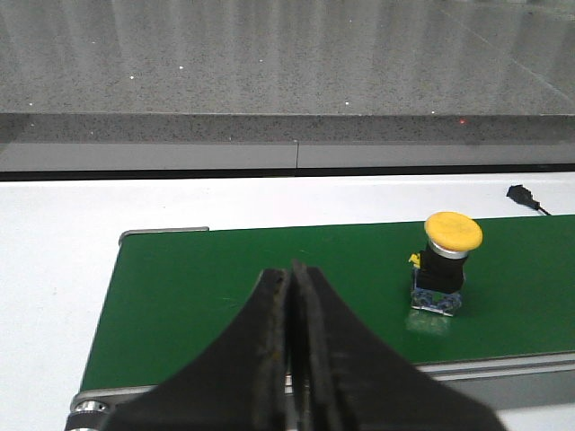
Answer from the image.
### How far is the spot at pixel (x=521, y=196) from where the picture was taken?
0.576 m

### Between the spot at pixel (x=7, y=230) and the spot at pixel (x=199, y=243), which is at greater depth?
the spot at pixel (x=7, y=230)

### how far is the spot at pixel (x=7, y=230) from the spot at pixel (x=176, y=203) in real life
0.184 m

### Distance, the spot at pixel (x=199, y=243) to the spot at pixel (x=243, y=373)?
0.333 m

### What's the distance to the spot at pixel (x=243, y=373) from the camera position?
0.067 m

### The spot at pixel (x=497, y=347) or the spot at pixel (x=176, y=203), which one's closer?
the spot at pixel (x=497, y=347)

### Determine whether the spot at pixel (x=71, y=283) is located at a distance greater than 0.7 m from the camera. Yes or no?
no

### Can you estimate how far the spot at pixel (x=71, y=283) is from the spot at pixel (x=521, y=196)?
0.541 m

